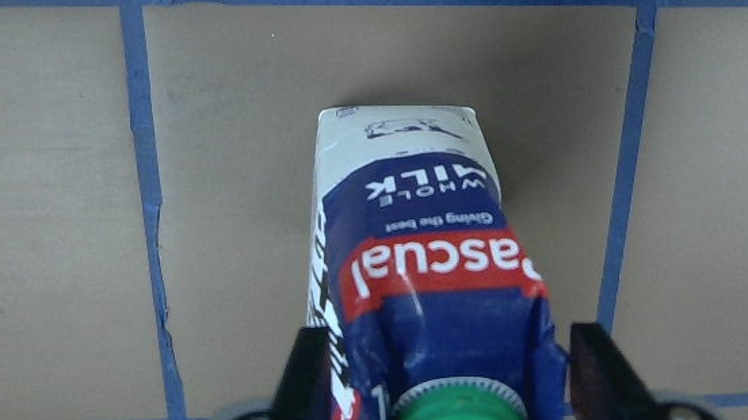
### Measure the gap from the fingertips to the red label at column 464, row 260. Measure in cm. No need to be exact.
3

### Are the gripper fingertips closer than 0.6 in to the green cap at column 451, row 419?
no

